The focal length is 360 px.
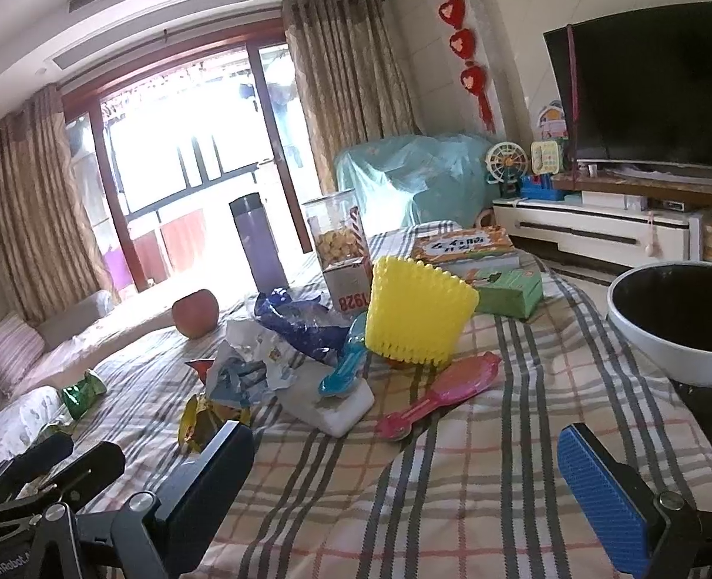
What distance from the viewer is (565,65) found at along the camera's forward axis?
126.8 centimetres

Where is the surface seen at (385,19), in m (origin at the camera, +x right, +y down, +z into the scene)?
(0.155, -2.353, 2.491)

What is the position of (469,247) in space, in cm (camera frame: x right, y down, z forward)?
(17.3, -6.7, 53.5)

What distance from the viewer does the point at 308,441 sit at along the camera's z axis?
268 millimetres

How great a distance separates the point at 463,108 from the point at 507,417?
2.533m

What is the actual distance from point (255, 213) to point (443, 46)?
2.423 m

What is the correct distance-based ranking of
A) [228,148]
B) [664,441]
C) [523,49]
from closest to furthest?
[664,441], [523,49], [228,148]

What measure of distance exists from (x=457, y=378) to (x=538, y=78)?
2144 millimetres

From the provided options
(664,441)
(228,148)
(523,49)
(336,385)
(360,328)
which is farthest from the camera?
(228,148)

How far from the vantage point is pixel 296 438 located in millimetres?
276

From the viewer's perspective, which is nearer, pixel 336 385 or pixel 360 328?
pixel 336 385

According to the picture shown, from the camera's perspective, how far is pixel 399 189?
6.545ft

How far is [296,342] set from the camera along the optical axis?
0.320 meters

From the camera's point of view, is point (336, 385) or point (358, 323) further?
point (358, 323)

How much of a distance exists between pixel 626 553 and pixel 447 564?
12.8cm

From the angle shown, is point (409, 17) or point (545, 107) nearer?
point (545, 107)

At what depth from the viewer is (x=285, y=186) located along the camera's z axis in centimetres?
274.2

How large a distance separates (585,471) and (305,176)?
2.876 metres

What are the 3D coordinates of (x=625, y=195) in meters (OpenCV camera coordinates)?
(1.110, -0.428, 1.174)

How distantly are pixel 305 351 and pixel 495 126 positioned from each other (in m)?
2.232

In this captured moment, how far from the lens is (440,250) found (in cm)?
54.9

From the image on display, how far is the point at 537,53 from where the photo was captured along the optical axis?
1570 millimetres

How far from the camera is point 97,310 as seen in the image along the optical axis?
1.965 meters
